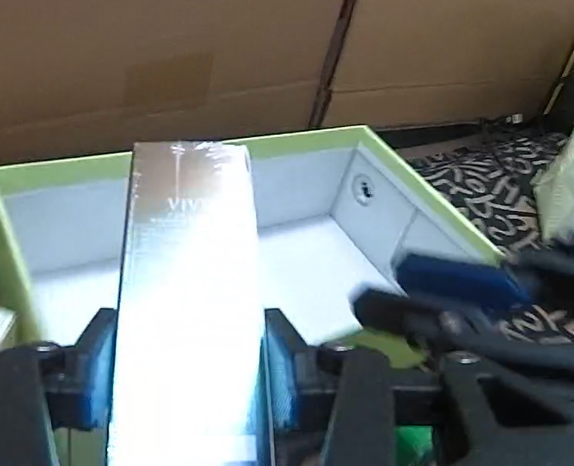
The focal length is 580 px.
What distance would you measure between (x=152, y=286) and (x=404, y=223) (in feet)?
0.988

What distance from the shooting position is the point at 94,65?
1.064 ft

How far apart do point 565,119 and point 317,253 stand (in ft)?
2.002

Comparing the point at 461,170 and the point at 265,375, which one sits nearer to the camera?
the point at 265,375

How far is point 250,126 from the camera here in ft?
1.492

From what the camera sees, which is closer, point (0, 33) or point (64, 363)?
point (64, 363)

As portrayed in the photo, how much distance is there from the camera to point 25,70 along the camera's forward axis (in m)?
0.295

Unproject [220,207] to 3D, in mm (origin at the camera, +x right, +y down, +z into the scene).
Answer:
(-18, -7, 157)

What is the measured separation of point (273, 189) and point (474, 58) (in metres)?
0.346

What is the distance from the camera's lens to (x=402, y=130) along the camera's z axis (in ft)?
1.986

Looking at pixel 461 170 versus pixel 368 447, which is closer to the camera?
pixel 368 447

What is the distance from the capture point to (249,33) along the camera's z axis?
39.2 cm

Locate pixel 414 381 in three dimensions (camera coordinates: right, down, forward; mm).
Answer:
(23, 26, 97)

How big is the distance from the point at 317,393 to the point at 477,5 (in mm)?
566

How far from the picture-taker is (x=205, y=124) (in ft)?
1.380

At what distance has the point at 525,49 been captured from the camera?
27.10 inches

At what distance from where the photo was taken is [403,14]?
0.488 meters
